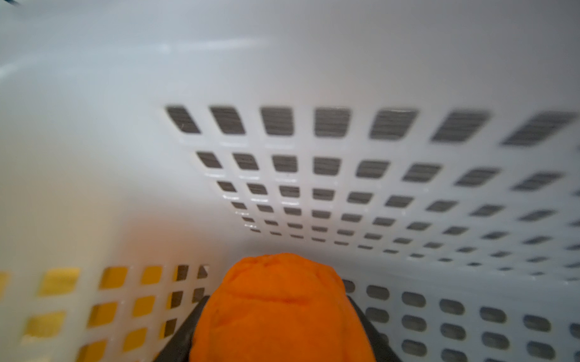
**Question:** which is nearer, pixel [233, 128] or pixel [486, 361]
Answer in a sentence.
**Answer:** Pixel [233, 128] sits closer.

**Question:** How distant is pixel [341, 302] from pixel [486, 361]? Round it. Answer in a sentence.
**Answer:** It comes to 8 centimetres.

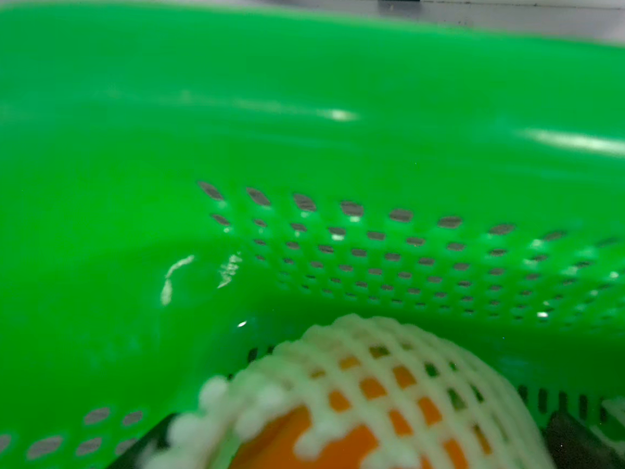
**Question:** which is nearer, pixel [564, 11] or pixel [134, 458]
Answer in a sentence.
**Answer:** Pixel [134, 458] sits closer.

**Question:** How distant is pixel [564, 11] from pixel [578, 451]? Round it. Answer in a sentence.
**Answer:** It comes to 16 centimetres.

